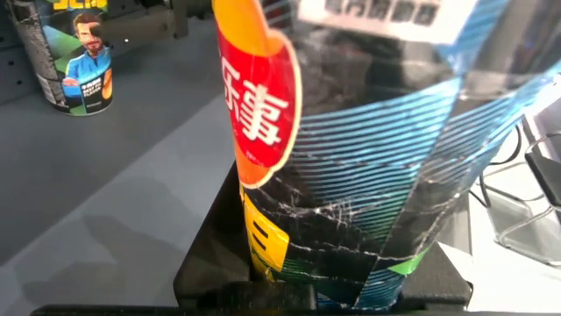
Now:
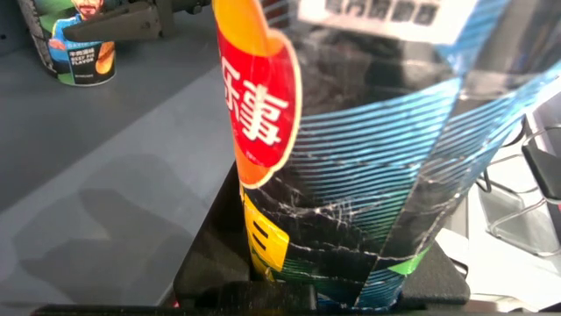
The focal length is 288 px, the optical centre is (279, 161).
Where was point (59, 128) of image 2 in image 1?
[65, 154]
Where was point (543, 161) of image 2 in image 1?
[547, 169]
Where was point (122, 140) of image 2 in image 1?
[125, 164]
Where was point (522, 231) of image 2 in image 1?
[532, 240]
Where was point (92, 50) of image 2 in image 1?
[99, 79]
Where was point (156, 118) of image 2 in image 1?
[158, 141]
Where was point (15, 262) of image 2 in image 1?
[22, 287]
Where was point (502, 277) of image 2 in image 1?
[514, 289]
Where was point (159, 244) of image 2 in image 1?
[162, 265]
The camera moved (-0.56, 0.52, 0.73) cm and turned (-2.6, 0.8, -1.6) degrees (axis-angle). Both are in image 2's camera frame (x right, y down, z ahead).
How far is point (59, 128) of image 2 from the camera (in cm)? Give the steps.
Match in image 1: (65, 154)
Lens distortion: small
With the camera's turn undone = (65, 154) rotated by (2.6, -0.8, 1.6) degrees = (59, 135)
Disparity in y = 135 - 128 = 7 px, too small to triangulate
Depth ≈ 25.9 cm
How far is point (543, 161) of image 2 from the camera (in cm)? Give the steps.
Match in image 1: (547, 169)
Lens distortion: small
With the camera's turn undone = (547, 169) rotated by (2.6, -0.8, 1.6) degrees = (539, 163)
Disparity in x = 539 - 543 = -4 px, too small to triangulate
Depth ≈ 110.7 cm
